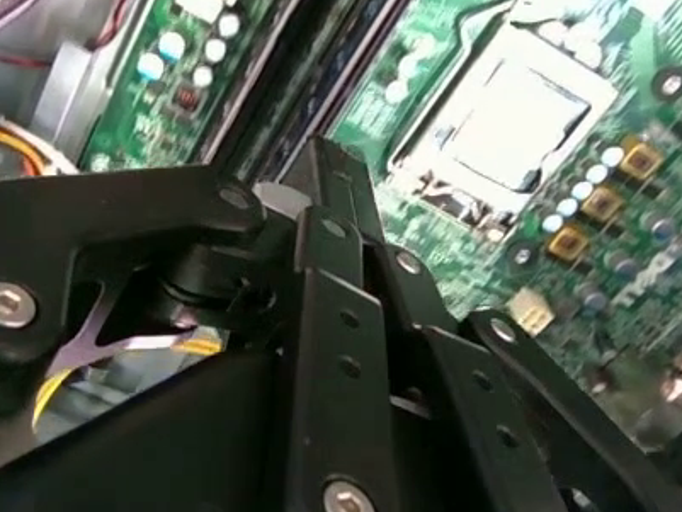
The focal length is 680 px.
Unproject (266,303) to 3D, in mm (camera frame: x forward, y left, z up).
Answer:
(112, 13, -8)

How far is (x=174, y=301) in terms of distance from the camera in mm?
111

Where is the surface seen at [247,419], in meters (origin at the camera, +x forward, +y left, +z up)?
(0.080, 0.011, -0.019)

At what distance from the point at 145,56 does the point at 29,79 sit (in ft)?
0.171

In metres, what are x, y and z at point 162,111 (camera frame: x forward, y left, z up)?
(0.217, 0.059, 0.048)

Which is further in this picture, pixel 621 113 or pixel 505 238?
pixel 505 238

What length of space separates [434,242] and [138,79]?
0.119 meters

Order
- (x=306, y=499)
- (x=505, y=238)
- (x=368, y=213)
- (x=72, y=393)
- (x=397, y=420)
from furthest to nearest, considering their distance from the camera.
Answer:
(x=72, y=393) → (x=505, y=238) → (x=368, y=213) → (x=397, y=420) → (x=306, y=499)

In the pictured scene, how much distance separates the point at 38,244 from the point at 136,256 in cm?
2.0

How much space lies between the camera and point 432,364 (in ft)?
0.329

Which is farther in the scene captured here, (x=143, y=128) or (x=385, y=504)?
(x=143, y=128)

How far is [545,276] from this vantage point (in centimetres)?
26.0

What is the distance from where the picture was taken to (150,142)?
8.79 inches

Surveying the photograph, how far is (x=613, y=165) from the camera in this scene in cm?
23.5

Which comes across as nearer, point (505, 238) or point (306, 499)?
point (306, 499)

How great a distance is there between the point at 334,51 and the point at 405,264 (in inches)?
3.85

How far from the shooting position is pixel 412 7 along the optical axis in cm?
20.4

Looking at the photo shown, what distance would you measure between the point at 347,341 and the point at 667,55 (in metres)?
0.178

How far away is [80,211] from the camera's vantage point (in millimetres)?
92

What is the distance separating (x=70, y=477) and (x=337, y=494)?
0.025 meters

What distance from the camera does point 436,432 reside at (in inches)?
3.69

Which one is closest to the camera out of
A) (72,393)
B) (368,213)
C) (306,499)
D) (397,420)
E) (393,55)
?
(306,499)

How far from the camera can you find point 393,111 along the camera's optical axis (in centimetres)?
22.2
